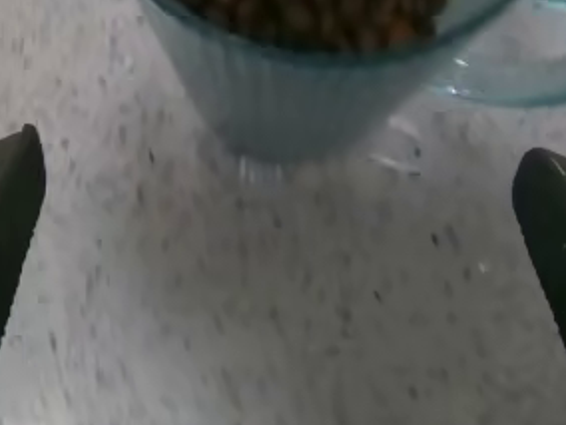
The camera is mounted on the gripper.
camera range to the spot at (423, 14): 0.168 meters.
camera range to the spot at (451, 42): 0.105 meters.
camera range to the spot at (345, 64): 0.102 meters.
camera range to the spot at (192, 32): 0.105 meters.
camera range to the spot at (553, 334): 0.207 meters.
